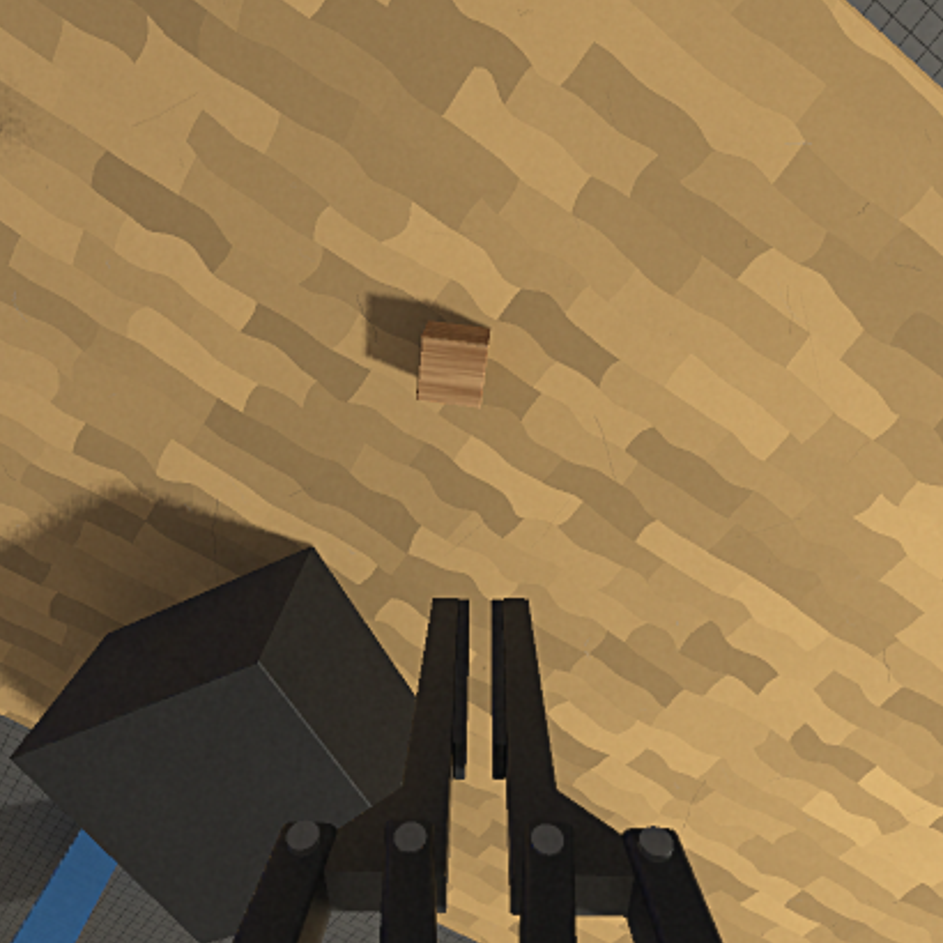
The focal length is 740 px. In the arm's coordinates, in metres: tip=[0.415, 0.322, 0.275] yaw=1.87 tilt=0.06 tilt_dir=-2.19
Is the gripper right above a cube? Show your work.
Cube: pixel (451, 364)
Where the gripper would land: (500, 346)
Offset right in the picture ≈ -0.020 m
Offset up in the picture ≈ 0.000 m
Picture right, in the arm's axes = (cos(yaw), sin(yaw)) = (cos(1.87), sin(1.87)) = (-0.295, 0.956)
Picture up, in the arm's axes = (-sin(yaw), cos(yaw)) = (-0.956, -0.295)
Move = offset right · picture right + offset up · picture up = -0.020 · (-0.295, 0.956) + 0.000 · (-0.956, -0.295) = (0.006, -0.019) m
Goal = tip + move = (0.415, 0.322) + (0.006, -0.019) = (0.421, 0.303) m
Length of the move = √(0.006² + (-0.019)²) = 0.01992 m
Lined up (within 0.02 m)? 0.01992 < 0.02, so yes
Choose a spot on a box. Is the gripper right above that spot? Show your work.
Box: pixel (224, 734)
Where the gripper would land: (500, 346)
Offset right in the picture ≈ -0.119 m
Offset up in the picture ≈ -0.153 m
Picture right, in the arm's axes = (cos(yaw), sin(yaw)) = (cos(1.87), sin(1.87)) = (-0.295, 0.956)
Picture up, in the arm's axes = (-sin(yaw), cos(yaw)) = (-0.956, -0.295)
Move = offset right · picture right + offset up · picture up = -0.119 · (-0.295, 0.956) + (-0.153) · (-0.956, -0.295) = (0.181, -0.069) m
Goal = tip + move = (0.415, 0.322) + (0.181, -0.069) = (0.596, 0.253) m
Length of the move = √(0.181² + (-0.069)²) = 0.194 m
Lined up (within 0.02 m)? 0.194 ≥ 0.02, so no
